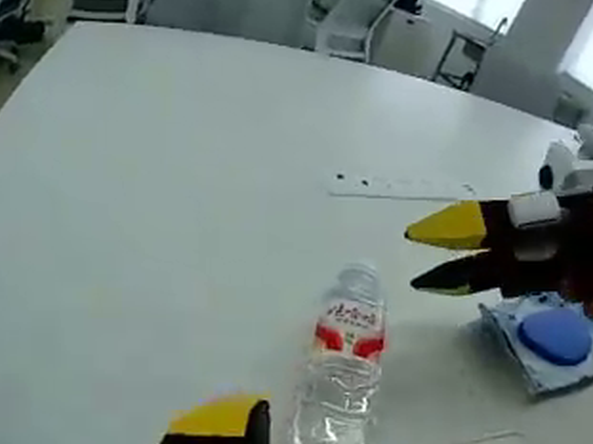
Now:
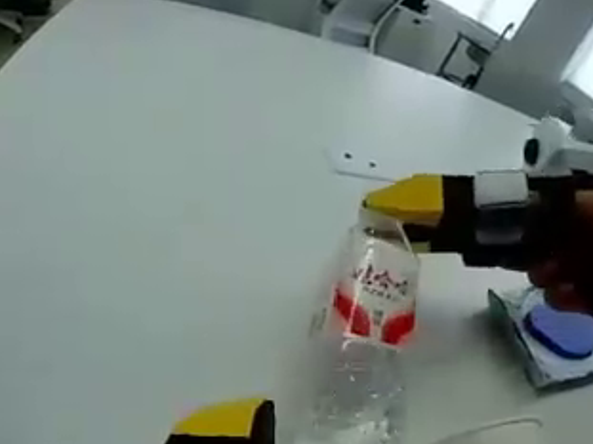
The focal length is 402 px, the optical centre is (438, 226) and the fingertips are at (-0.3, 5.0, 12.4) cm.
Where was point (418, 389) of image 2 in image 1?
[410, 404]
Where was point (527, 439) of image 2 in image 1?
out of view
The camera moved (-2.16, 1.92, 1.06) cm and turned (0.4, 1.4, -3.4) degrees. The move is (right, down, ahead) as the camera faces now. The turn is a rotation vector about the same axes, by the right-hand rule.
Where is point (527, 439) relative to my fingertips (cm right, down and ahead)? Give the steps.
Same point in image 1: out of view, so can't triangulate
Depth ~ 20.1 cm
Right of the camera ~ 5.0 cm
Down from the camera ~ 12.0 cm
From the fingertips = (right, down, depth) - fingertips = (5.0, 12.0, 20.1) - (-0.3, 5.0, 12.4) = (5.3, 7.0, 7.7) cm
Between the fingers? no
